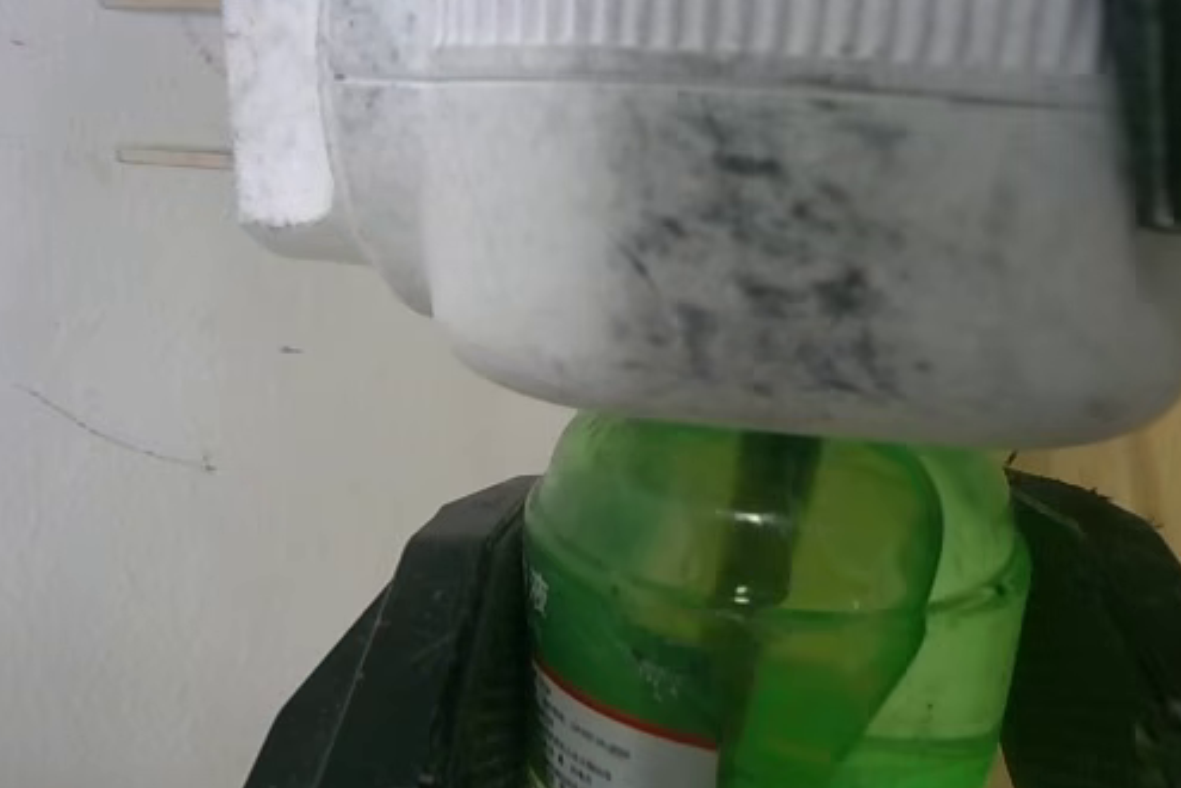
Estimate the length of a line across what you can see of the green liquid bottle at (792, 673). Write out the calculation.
Real size ~ 3.7 cm
Edges: (530, 648), (1005, 695)
Size in the image = sqrt((1005 - 530)**2 + (695 - 648)**2) = 477 px
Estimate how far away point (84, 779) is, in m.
0.164
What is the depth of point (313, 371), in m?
0.208
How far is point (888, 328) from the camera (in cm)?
5.3
